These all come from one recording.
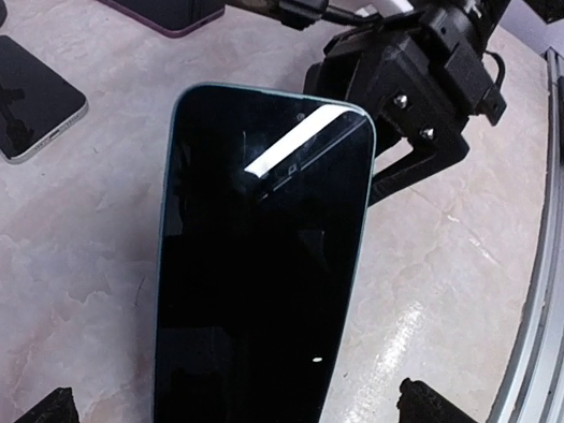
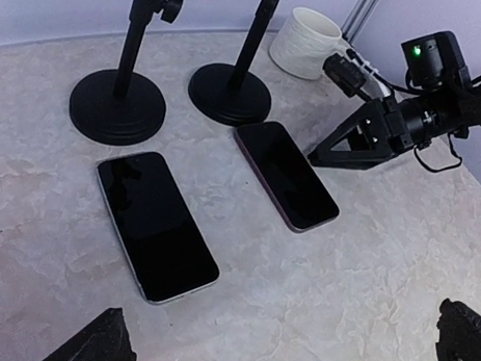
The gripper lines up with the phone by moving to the left.
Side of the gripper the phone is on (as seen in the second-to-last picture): left
